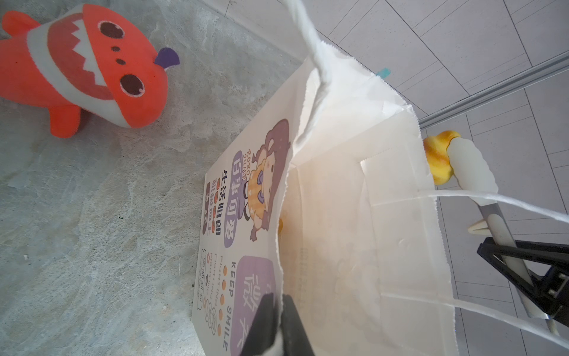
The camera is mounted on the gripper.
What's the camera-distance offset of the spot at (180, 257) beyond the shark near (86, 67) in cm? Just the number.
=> 8.6
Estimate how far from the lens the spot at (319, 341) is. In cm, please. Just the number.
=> 22.9
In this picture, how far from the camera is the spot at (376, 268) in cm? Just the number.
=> 20.3
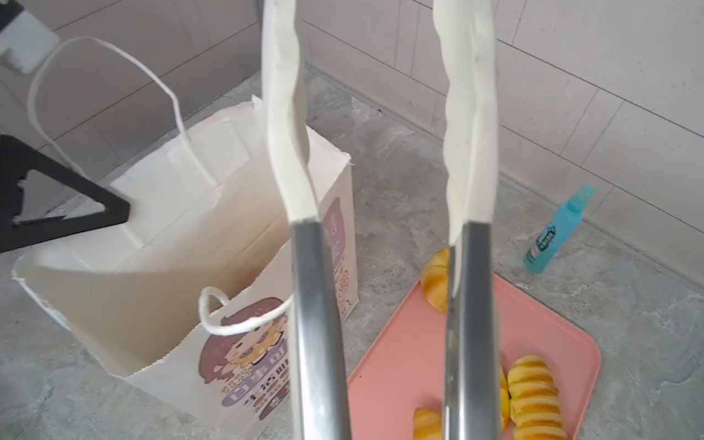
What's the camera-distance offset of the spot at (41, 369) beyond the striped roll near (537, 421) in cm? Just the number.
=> 11.6
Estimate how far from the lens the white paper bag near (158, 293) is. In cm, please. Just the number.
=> 37.0
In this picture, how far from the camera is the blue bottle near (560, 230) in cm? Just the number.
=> 47.1
